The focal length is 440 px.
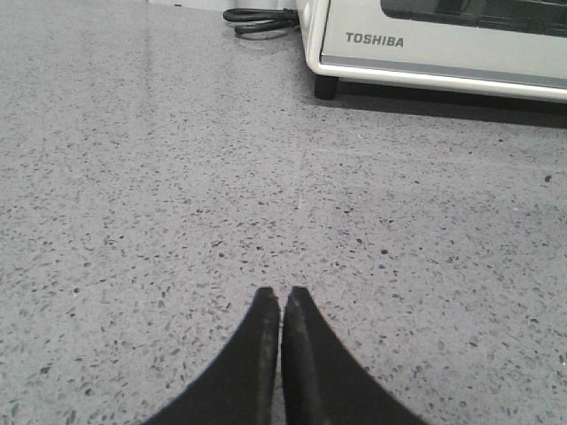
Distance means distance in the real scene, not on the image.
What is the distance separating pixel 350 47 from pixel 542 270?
18.7 centimetres

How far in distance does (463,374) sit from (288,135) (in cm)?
18.2

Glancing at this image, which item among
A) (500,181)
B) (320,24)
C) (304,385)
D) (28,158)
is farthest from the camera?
(320,24)

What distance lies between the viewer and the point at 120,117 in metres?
0.291

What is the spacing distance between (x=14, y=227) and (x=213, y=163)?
0.104 meters

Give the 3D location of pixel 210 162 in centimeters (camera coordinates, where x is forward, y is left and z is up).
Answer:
(25.6, 4.3, 1.9)

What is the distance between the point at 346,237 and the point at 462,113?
0.194 meters

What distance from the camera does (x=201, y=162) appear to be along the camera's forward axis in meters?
0.255

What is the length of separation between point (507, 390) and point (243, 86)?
10.98 inches

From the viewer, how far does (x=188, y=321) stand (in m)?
0.164

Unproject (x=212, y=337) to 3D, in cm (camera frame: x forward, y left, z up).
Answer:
(16.0, 2.6, -5.2)

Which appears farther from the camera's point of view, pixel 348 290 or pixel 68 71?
pixel 68 71

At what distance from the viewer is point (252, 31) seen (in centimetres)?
47.1

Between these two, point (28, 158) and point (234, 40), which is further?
point (234, 40)

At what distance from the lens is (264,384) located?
0.230ft

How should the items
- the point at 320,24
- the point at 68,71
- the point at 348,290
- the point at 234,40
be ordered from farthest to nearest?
the point at 234,40, the point at 68,71, the point at 320,24, the point at 348,290

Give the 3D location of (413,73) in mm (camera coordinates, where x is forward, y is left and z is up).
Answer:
(306, -90, 85)

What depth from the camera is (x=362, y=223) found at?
22.2cm

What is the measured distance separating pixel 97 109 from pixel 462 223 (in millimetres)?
240

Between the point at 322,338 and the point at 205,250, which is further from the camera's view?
the point at 205,250

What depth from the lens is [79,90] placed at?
31.8cm

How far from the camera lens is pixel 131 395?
14.0cm

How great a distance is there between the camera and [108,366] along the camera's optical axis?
0.147 meters
